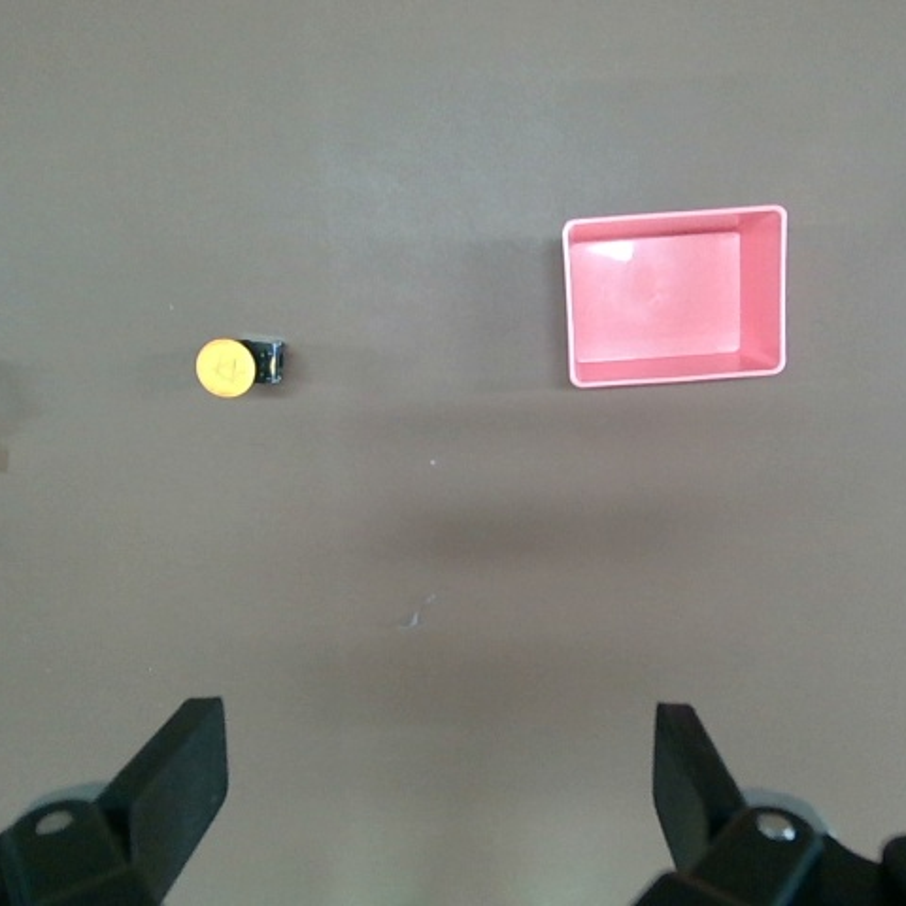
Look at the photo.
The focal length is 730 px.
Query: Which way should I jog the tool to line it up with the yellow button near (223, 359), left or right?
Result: Left, as far as I can tell.
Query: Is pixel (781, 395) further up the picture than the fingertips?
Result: Yes.
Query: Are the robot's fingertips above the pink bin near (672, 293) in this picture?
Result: No.
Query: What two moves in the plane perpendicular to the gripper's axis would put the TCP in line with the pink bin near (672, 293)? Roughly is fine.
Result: Aligning the claw with the pink bin near (672, 293) in gripper coordinates takes 15 cm to the right and 14 cm up.
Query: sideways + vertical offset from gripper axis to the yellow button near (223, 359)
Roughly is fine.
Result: Shift 17 cm to the left and 9 cm up.
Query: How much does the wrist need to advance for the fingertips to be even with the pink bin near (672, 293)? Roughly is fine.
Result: About 40 cm, forward only.
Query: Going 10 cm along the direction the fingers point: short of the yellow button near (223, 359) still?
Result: yes
